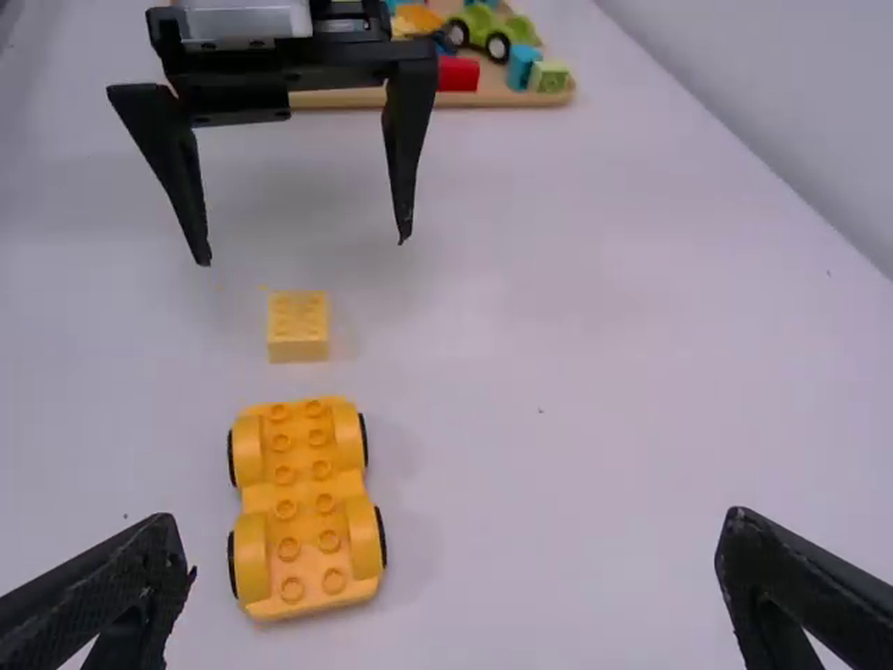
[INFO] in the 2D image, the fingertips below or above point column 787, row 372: below
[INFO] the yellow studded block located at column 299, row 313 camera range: 301 millimeters
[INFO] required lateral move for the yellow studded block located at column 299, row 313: left
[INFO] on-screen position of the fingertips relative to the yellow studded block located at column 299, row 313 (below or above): below
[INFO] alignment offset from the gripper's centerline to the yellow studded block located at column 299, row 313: left 83 millimeters, then down 45 millimeters
